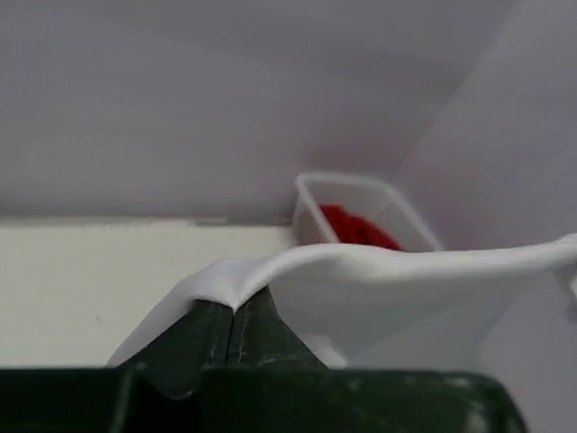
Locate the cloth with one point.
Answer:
(398,280)

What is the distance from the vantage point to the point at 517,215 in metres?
0.888

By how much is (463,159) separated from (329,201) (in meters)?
0.264

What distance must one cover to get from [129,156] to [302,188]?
318mm

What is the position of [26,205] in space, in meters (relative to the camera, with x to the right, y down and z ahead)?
(-0.394, -0.016, 0.736)

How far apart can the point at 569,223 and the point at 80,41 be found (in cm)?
76.5

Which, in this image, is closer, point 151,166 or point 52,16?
point 52,16

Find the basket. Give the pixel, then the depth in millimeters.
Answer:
[353,200], 1056 millimeters

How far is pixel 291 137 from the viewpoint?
885 millimetres

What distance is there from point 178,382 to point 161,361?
0.012 meters

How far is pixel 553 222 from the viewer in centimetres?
84.1

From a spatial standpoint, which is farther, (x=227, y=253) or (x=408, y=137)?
(x=408, y=137)

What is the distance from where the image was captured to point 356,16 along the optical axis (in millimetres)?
758

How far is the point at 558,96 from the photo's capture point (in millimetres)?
839

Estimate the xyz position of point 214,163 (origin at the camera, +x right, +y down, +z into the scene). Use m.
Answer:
(-0.125, -0.089, 0.846)

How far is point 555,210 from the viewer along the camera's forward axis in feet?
2.751

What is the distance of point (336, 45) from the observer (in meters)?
0.783

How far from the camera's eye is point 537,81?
34.07 inches

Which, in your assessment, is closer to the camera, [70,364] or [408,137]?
[70,364]
